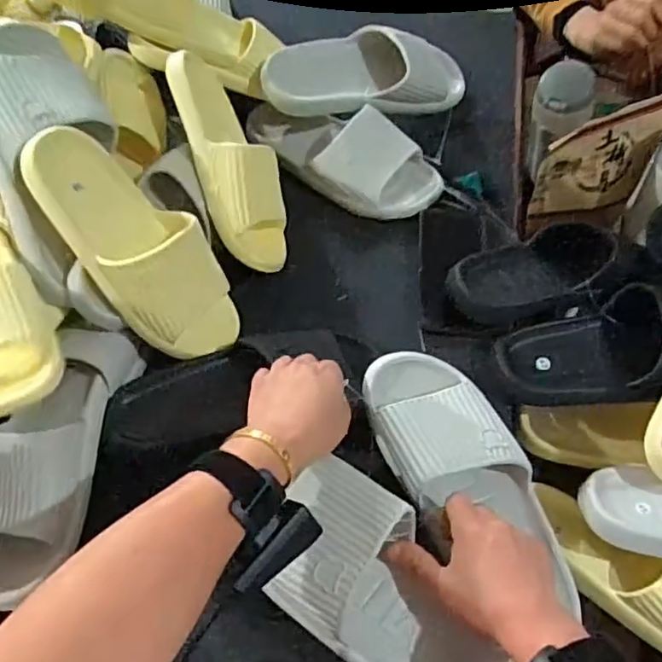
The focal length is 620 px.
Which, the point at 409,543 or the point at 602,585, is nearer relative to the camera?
the point at 409,543

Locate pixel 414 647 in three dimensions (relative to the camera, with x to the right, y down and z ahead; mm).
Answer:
(64, 245, 483)

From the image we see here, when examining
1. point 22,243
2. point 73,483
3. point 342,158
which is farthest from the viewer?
point 342,158

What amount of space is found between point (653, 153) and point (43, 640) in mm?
719

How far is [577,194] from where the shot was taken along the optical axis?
69.6 centimetres

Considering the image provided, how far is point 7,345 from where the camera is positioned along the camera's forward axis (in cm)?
51.1

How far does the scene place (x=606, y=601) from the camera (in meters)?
0.572

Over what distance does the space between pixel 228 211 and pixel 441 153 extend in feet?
0.934

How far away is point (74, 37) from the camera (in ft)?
2.356

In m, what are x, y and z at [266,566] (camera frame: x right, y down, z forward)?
(-0.043, 0.156, 0.416)

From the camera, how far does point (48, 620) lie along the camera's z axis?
290 mm

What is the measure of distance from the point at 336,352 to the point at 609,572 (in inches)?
13.13

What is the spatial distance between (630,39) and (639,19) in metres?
0.025

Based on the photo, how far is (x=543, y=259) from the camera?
68.3cm

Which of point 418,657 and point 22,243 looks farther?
point 22,243

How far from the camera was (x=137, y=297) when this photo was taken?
1.969 feet

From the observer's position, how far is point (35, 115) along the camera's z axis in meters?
0.581

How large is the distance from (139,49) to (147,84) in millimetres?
41

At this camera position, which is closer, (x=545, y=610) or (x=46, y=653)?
(x=46, y=653)

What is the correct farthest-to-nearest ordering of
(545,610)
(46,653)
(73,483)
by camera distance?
(73,483)
(545,610)
(46,653)

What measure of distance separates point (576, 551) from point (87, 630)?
1.571 feet

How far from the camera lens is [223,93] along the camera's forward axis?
2.385 ft

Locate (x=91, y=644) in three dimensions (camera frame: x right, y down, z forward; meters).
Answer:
(-0.110, 0.144, 0.286)
